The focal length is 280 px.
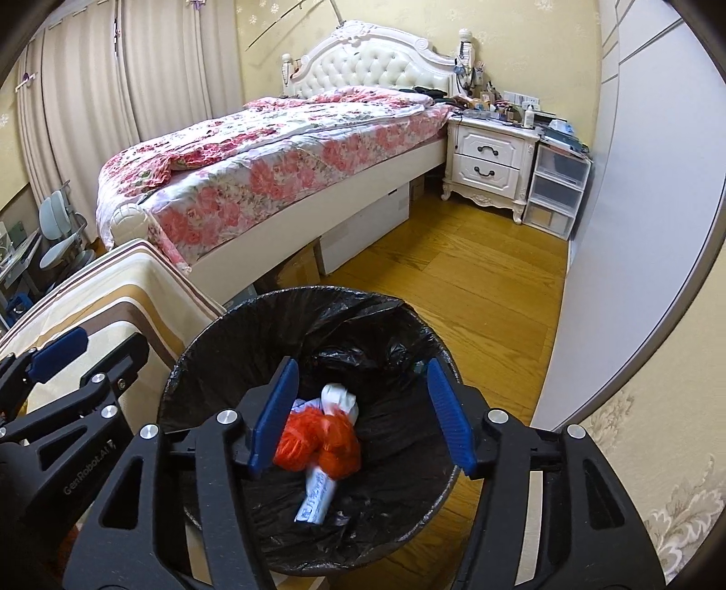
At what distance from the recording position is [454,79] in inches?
54.68

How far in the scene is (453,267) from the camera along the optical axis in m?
1.19

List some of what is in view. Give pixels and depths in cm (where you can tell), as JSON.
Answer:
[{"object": "crumpled orange-red net", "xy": [318, 443]}, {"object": "black plastic bag", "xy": [254, 327], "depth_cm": 29.0}, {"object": "white printed wrapper", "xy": [316, 499], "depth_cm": 21.2}, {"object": "white wad", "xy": [340, 400], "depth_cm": 28.9}, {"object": "wooden floor", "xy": [477, 282], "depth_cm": 110.6}]

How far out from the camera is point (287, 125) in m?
0.78

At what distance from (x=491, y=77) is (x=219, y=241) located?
1891mm

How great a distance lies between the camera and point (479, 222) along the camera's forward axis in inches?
57.70

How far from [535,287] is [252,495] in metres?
1.23

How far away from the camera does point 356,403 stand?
29.2 centimetres

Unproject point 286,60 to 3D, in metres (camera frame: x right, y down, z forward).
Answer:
(-0.772, -2.332, 2.001)

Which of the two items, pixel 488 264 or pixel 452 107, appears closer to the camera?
pixel 488 264

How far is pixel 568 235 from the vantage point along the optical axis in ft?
4.25

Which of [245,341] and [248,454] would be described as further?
[245,341]

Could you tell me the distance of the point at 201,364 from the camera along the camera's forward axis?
0.808 feet

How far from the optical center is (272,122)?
2.836 feet

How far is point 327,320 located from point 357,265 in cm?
95.1

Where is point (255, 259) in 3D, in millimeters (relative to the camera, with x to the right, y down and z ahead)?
(-321, -98, 784)

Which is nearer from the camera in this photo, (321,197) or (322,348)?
(322,348)

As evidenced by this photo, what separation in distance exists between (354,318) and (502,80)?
1965mm
